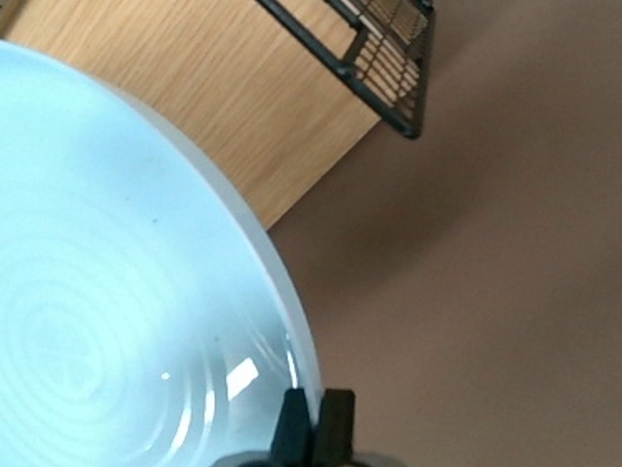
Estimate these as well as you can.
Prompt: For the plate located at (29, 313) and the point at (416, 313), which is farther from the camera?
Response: point at (416, 313)

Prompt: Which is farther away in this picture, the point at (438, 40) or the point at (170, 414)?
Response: point at (438, 40)

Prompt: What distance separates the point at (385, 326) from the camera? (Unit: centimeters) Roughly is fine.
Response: 53

